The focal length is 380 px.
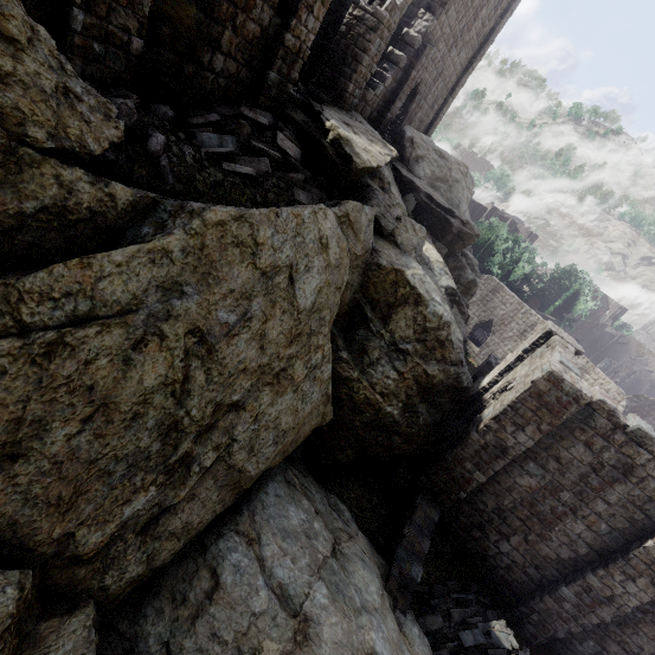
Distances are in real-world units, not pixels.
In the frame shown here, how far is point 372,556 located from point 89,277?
9605 mm

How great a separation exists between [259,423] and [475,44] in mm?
26748

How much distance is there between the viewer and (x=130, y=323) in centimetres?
536

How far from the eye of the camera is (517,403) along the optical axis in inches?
439

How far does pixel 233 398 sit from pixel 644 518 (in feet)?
38.8

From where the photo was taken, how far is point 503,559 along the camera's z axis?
42.0 ft

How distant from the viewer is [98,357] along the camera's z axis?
16.6 feet

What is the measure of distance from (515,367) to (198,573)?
13302 millimetres

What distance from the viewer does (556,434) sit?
36.6ft

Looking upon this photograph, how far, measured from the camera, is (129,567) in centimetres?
626

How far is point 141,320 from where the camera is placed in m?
5.49

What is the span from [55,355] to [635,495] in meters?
14.0

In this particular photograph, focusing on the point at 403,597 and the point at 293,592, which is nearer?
the point at 293,592

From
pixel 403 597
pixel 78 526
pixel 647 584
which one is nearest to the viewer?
pixel 78 526

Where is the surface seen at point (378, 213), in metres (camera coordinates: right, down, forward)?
(1.75, -3.90, 13.06)

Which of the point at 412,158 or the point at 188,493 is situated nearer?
the point at 188,493

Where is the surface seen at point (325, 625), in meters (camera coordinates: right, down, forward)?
(-0.05, 5.84, 7.37)

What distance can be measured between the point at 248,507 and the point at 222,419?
2.81 metres

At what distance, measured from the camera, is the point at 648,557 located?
408 inches

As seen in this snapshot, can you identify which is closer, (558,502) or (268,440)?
(268,440)

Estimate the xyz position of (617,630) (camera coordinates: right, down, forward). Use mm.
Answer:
(8890, 9291, 11547)

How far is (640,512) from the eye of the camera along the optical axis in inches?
416

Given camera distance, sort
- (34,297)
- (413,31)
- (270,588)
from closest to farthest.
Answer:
1. (34,297)
2. (270,588)
3. (413,31)
